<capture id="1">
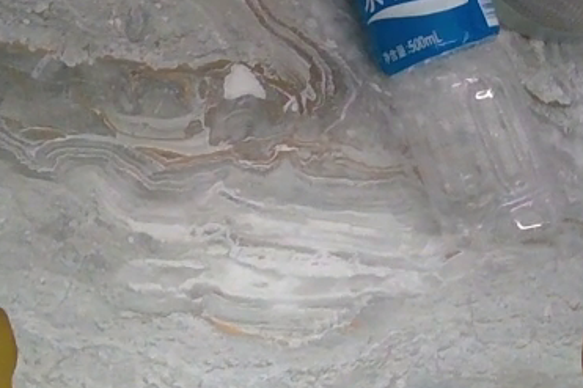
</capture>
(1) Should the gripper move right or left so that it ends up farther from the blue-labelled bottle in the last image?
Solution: Left.
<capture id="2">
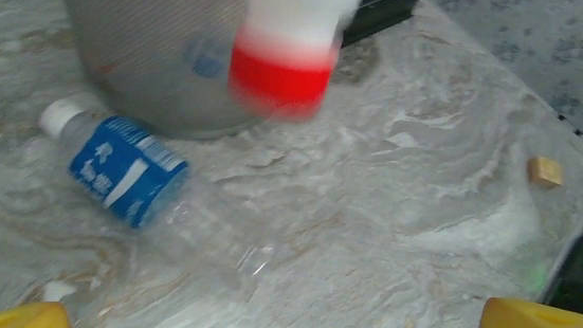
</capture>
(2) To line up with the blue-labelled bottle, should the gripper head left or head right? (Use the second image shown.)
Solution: Left.
